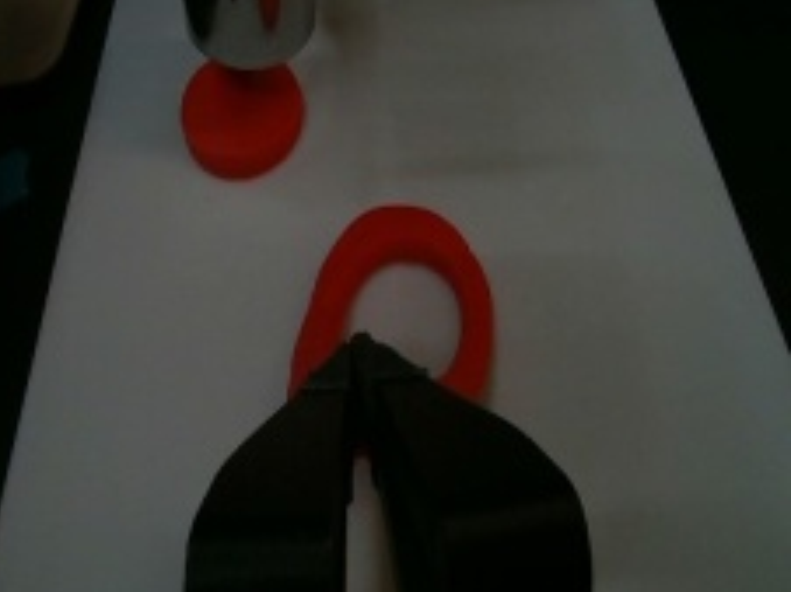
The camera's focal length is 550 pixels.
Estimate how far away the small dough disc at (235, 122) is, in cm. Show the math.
Actual size ≈ 5.0 cm
Edge pixels: (183, 122), (302, 122)
Apparent size = 302 - 183 = 119 px
Depth = focal length * actual size / apparent size = 550 * 5.0 / 119 = 23.1 cm
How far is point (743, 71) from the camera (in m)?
0.237
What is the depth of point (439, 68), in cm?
24.4
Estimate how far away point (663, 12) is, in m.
0.254
